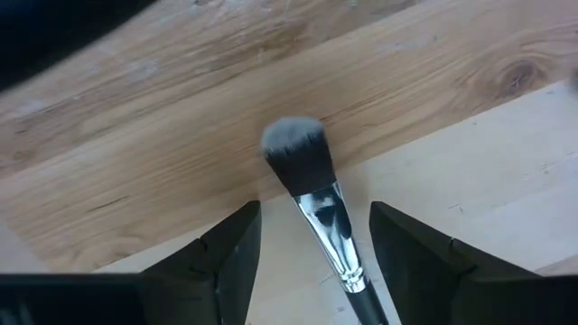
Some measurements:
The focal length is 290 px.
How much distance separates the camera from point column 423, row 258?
I'd estimate 7.2 centimetres.
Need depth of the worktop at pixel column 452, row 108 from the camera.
Estimated at 10.1 centimetres.
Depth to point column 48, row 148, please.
8.9 centimetres or so.
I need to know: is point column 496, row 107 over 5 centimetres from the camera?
Yes.
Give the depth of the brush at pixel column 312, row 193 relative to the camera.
10.4 centimetres from the camera.
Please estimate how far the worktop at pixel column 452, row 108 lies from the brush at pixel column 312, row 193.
Best guess: 5.7 centimetres.
